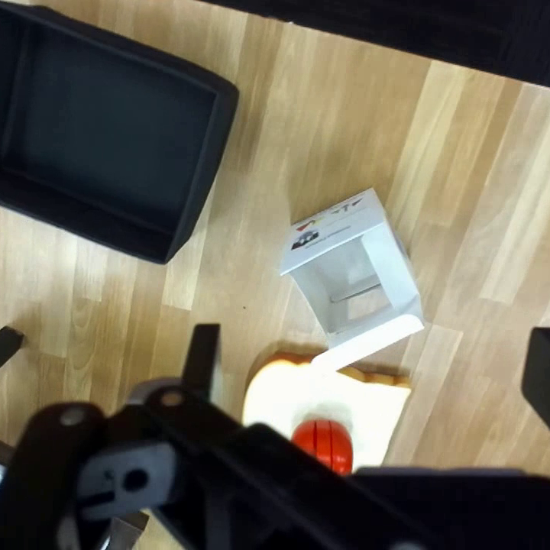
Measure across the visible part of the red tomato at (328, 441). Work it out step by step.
Real size: about 4.9 cm
Endpoints: (301, 423), (352, 457)
Size in pixels = sqrt((352 - 301)^2 + (457 - 423)^2) = 61 px
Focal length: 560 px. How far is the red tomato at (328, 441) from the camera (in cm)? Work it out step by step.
Distance = focal length * real size / size in pixels = 560 * 4.9 / 61 = 45.0 cm
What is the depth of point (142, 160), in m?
0.437
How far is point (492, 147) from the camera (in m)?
0.414
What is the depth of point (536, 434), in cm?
49.7
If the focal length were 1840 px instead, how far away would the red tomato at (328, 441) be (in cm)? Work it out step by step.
Distance = focal length * real size / size in pixels = 1840 * 4.9 / 61 = 147.8 cm
